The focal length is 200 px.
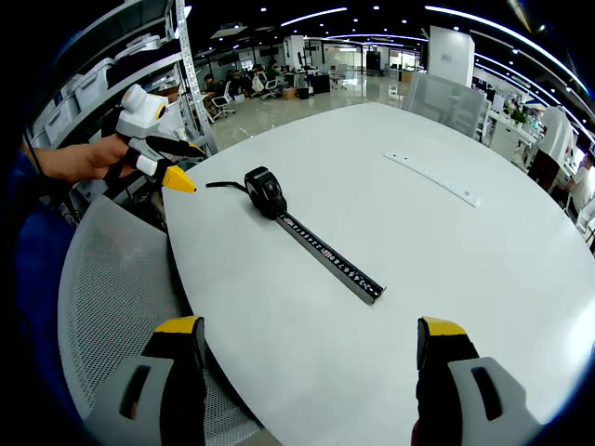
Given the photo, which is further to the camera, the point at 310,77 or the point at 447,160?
the point at 310,77

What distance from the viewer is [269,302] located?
25.8 centimetres

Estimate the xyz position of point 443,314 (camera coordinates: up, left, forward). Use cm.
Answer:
(-12.4, -19.8, 21.0)

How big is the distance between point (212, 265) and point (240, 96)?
5794 millimetres

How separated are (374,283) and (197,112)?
1125mm

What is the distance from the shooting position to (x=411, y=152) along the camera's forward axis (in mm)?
498

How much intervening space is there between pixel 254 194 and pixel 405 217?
28.8 centimetres

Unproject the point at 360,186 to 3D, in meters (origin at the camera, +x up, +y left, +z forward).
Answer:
(0.089, -0.118, 0.406)

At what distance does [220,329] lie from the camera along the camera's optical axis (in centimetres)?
23.3

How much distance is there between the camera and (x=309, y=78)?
12.748ft

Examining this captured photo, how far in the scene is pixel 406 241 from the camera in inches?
11.89

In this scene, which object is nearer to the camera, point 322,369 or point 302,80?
point 322,369

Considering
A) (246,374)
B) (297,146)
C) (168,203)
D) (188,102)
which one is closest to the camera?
(246,374)

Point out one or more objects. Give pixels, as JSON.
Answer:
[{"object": "grey mesh chair", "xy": [112, 297]}]

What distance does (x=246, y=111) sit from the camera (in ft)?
12.695

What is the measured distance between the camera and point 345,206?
14.53 inches

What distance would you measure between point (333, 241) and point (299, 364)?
0.641 ft

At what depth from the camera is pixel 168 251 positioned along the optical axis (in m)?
0.355
